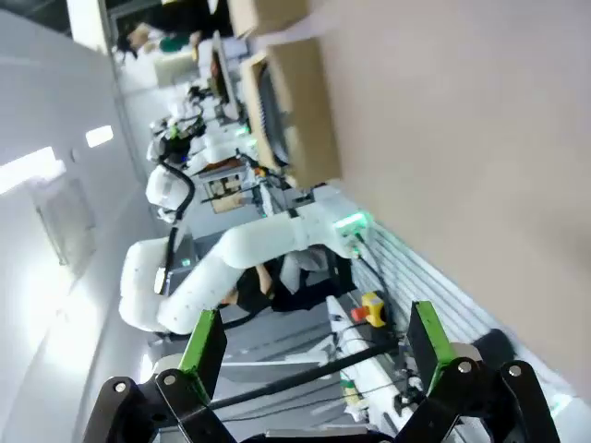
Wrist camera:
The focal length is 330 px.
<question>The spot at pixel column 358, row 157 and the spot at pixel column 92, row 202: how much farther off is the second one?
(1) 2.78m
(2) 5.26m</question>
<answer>(1) 2.78m</answer>
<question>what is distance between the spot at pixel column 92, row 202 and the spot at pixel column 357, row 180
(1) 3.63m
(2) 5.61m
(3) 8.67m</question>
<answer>(1) 3.63m</answer>
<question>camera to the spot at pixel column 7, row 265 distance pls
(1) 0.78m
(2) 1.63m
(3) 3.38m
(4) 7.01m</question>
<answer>(2) 1.63m</answer>
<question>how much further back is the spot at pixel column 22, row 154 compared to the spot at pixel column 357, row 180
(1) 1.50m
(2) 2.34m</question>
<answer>(1) 1.50m</answer>
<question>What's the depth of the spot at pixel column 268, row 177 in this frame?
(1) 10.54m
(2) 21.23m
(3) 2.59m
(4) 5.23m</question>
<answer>(3) 2.59m</answer>
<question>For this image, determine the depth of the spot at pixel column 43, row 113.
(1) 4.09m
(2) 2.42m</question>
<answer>(2) 2.42m</answer>
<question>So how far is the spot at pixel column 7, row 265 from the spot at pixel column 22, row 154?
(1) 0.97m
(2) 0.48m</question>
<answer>(1) 0.97m</answer>
